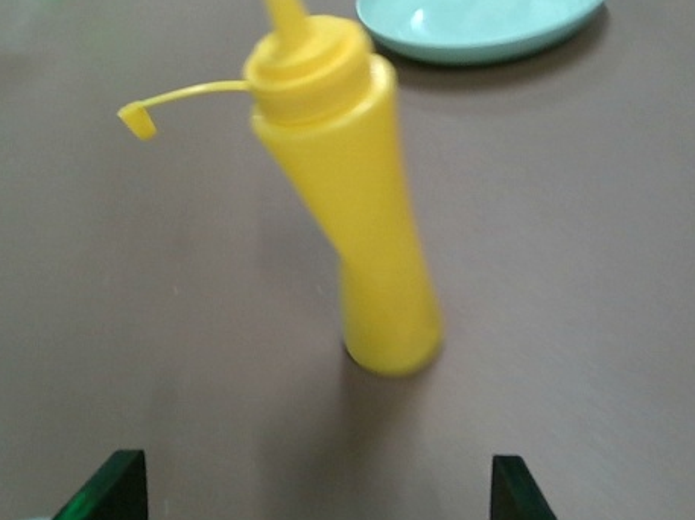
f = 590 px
Q: Fingertips: closer than 19cm to the bottle at (344, 204)?
A: Yes.
